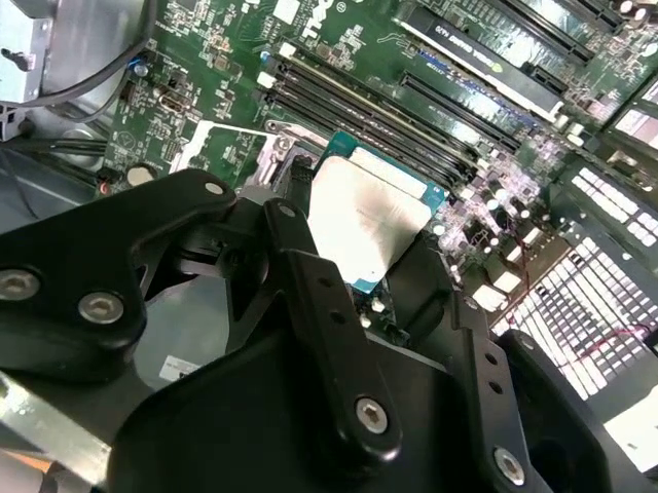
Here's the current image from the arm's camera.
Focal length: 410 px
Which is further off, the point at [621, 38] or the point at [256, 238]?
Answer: That's the point at [621, 38].
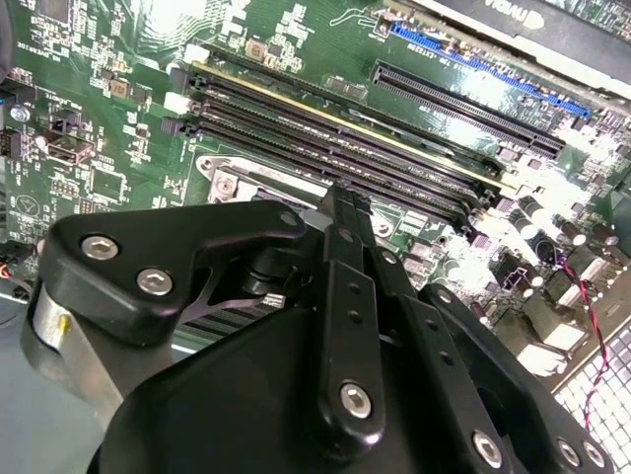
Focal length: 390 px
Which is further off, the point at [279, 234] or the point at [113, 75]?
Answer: That's the point at [113, 75].
